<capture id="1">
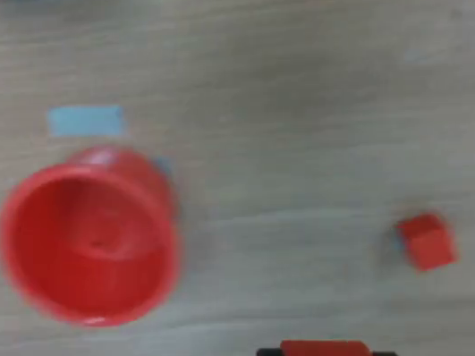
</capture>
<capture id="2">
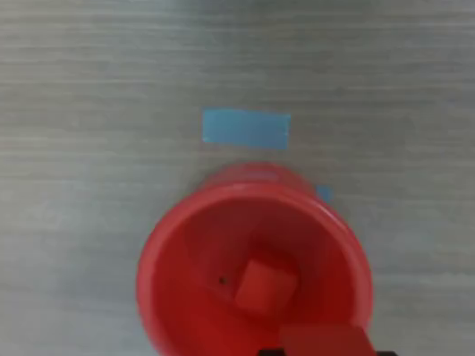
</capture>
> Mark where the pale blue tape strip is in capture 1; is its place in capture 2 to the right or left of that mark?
right
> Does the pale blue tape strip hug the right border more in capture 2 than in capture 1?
yes
